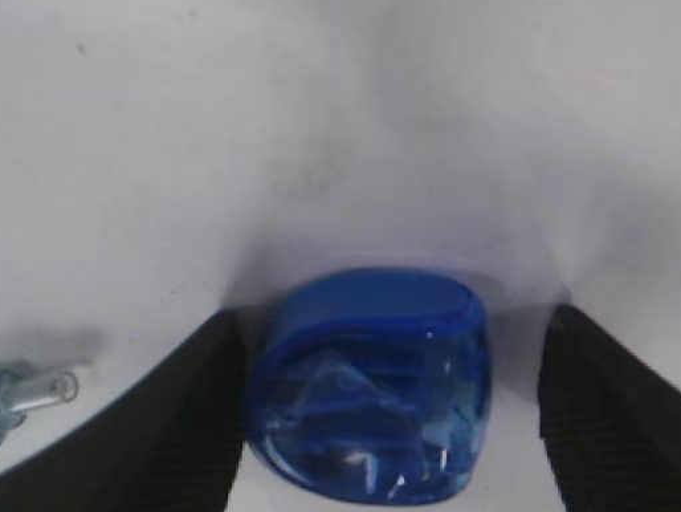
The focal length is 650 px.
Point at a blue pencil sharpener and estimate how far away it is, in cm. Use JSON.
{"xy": [368, 397], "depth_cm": 10.1}
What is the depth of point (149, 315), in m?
0.12
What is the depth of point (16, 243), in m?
0.11
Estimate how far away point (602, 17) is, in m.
0.10
